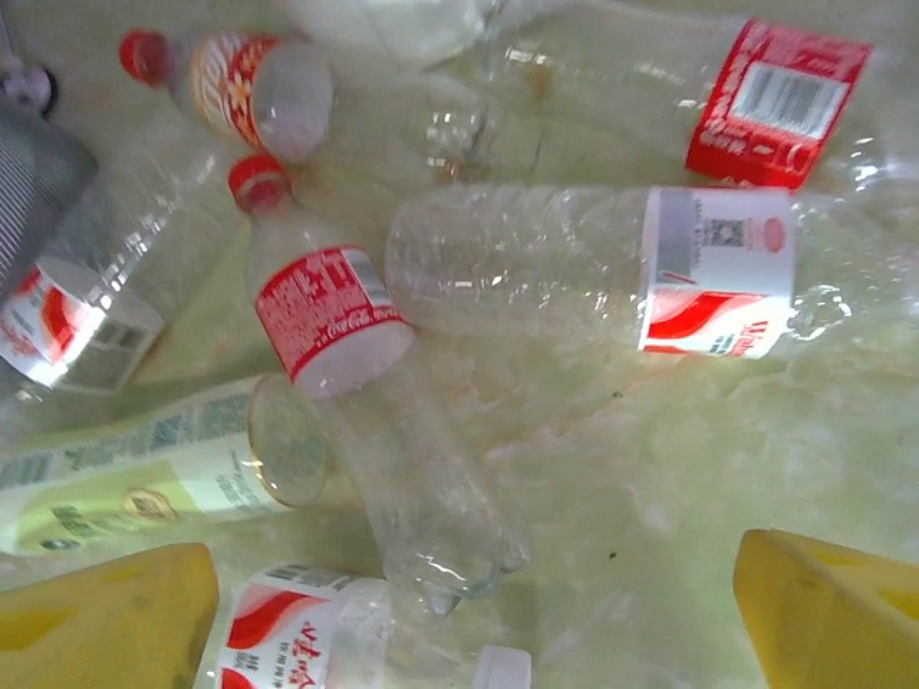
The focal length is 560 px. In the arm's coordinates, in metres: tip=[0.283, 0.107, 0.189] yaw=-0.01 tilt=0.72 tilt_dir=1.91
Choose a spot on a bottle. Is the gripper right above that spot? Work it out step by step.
Bottle: pixel (448, 531)
Spot straight below the gripper: (583, 509)
Error right in the picture ≈ -0.050 m
Error up in the picture ≈ -0.005 m
Picture right, in the arm's axes = (cos(yaw), sin(yaw)) = (cos(-0.01), sin(-0.01)) = (1.000, -0.010)
Picture up, in the arm's axes = (-sin(yaw), cos(yaw)) = (0.010, 1.000)
Move = error right × picture right + error up × picture up = -0.050 × (1.000, -0.010) + (-0.005) × (0.010, 1.000) = (-0.050, -0.005) m
New position = tip + move = (0.283, 0.107) + (-0.050, -0.005) = (0.233, 0.102) m
Length of the move = √((-0.050)² + (-0.005)²) = 0.050 m
Lined up (within 0.02 m)? 0.050 ≥ 0.02, so no
